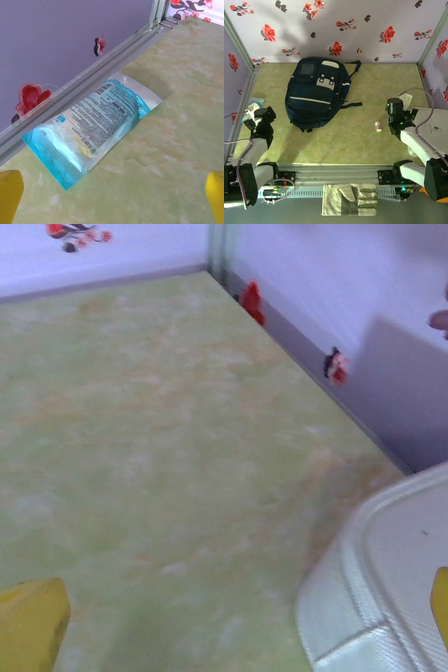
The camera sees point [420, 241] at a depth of 0.286 meters.
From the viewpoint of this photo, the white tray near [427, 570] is 0.156 meters away.
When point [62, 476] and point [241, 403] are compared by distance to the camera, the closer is point [62, 476].
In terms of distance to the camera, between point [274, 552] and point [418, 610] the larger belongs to point [274, 552].
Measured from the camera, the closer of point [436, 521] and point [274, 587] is point [436, 521].
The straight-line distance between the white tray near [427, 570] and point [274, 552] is 0.115 meters.
